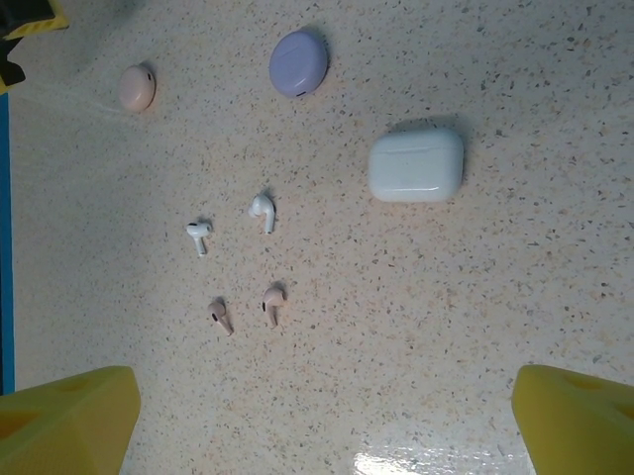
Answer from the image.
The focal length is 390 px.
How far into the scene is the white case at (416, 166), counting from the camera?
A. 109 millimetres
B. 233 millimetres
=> B.
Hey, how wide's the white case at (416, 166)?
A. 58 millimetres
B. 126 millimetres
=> A.
